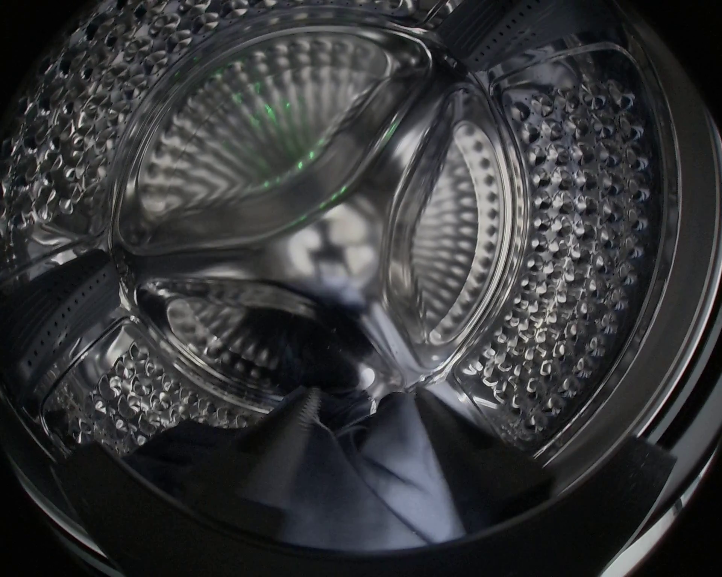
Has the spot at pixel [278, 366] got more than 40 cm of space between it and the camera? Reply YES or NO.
NO

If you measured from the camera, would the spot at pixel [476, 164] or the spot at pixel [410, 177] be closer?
spot at pixel [410, 177]

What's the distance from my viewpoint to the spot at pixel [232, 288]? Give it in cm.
16.9

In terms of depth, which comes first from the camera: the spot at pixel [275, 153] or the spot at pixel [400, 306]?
spot at pixel [275, 153]

